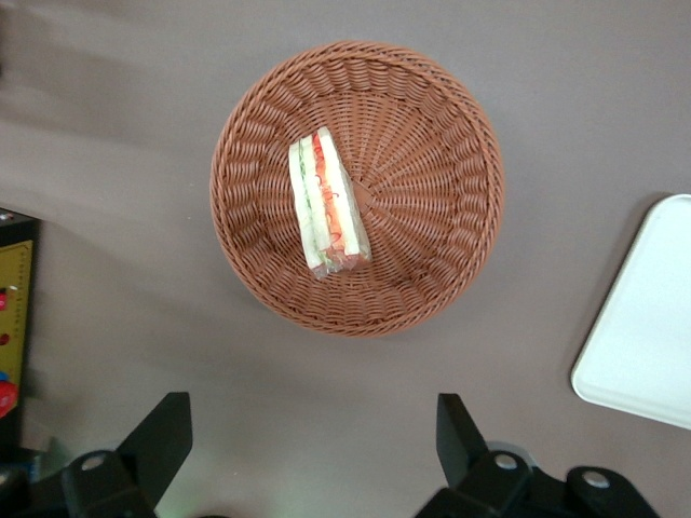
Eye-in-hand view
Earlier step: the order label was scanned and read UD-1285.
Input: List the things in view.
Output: wicker basket, wrapped sandwich, white tray, black and yellow panel, black gripper fingers
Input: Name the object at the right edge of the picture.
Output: a white tray
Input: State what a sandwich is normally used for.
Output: eating
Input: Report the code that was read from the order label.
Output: UD-1285
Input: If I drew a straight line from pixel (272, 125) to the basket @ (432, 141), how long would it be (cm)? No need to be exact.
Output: About 17 centimeters
